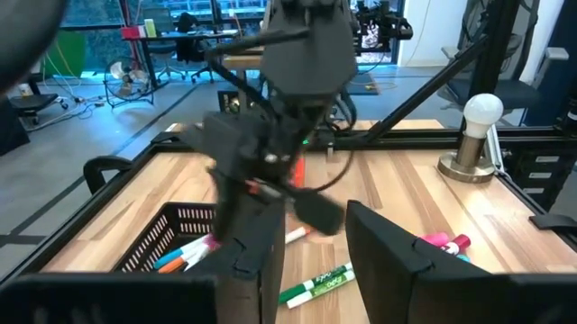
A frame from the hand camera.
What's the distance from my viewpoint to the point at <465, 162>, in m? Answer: 0.550
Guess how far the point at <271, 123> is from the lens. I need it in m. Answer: 0.222
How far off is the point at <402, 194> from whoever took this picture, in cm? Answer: 51.2
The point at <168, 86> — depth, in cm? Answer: 458.7
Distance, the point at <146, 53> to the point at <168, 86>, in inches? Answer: 23.9
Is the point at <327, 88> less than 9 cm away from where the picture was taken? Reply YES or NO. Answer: NO
